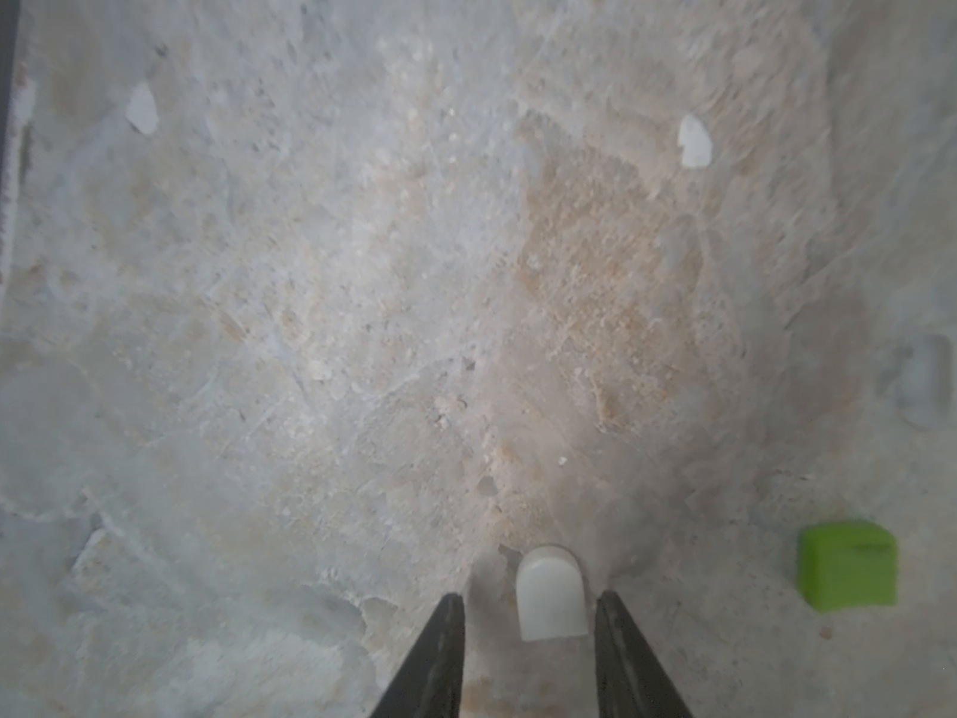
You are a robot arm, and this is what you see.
Along the image's horizontal axis, which side of the faintly glossy green plastic cap at 846,564 do the jaws fall on?
Answer: left
For the faintly glossy green plastic cap at 846,564 to reach the location of the smooth white plastic cap at 552,594, what distances along the camera's left/right, up/down and forward/back are needed? (Unit: millimeters) Positive means right and down and forward.
Answer: (-69, +10, +7)
